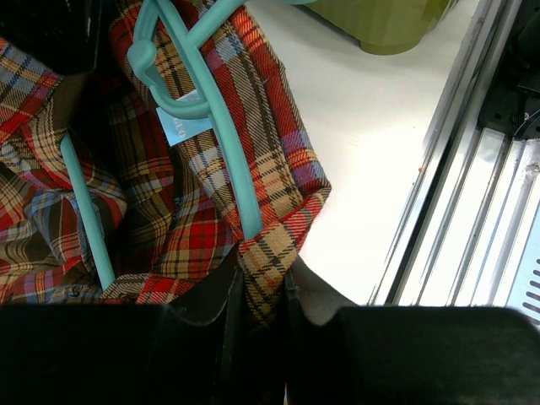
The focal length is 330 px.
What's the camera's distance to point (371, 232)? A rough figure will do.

The camera is 34 centimeters from point (371, 232).

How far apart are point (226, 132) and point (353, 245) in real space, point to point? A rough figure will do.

That's roughly 25 centimeters.

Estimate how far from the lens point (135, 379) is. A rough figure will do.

Maybe 3 centimeters.

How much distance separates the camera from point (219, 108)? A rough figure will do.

Roughly 12 centimeters.

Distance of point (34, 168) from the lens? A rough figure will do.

Approximately 22 centimeters.

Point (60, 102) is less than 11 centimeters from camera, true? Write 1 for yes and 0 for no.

0

